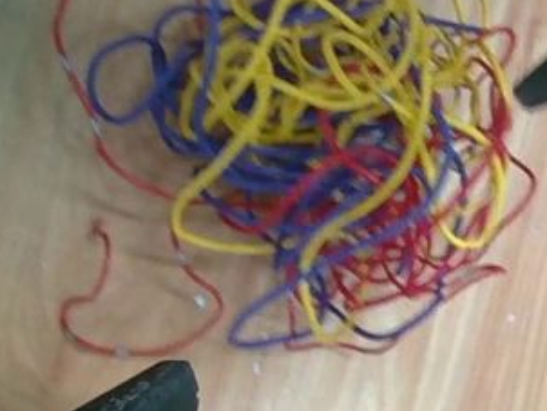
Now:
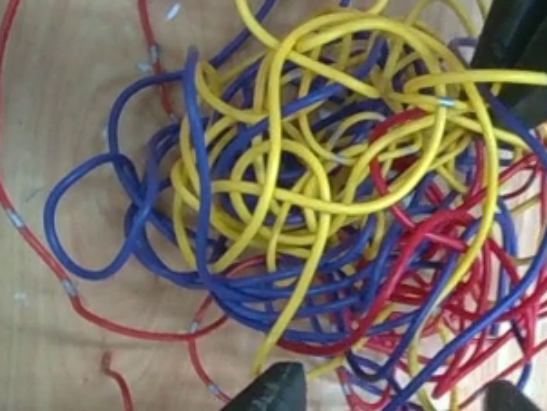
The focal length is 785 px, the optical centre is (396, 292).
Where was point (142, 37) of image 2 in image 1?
out of view
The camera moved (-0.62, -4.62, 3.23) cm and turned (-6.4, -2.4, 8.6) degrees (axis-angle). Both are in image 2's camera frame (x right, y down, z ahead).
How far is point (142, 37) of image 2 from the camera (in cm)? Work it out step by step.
Same point in image 1: out of view, so can't triangulate
Depth by eye ≈ 17.1 cm
